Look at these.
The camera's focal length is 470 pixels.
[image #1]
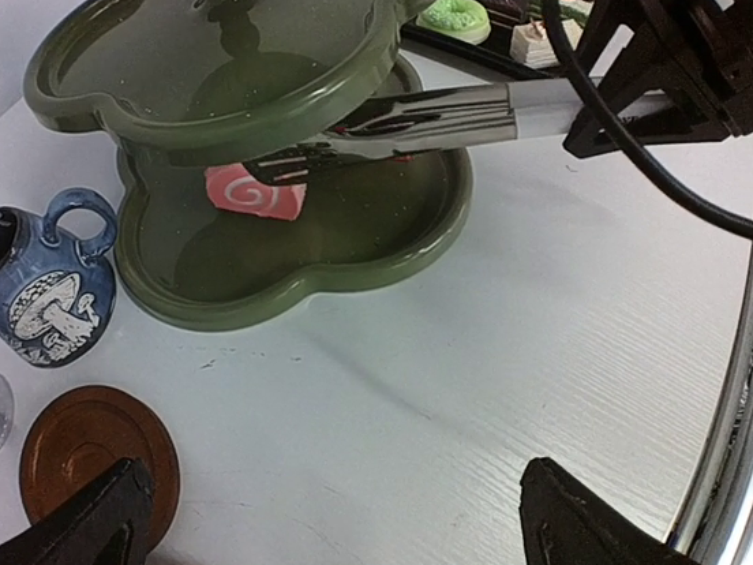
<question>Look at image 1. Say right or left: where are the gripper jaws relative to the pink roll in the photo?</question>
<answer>Right</answer>
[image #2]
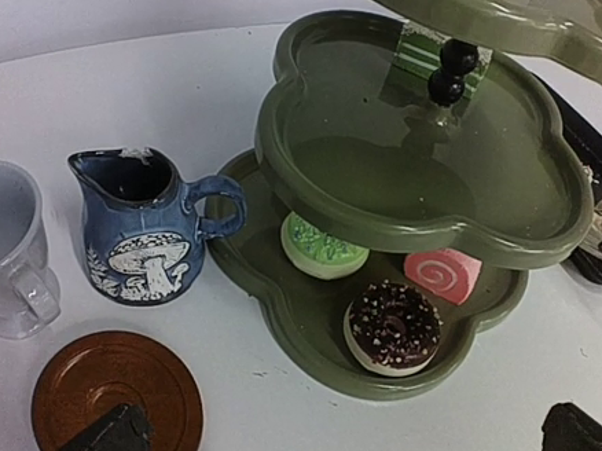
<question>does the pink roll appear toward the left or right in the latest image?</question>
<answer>Right</answer>
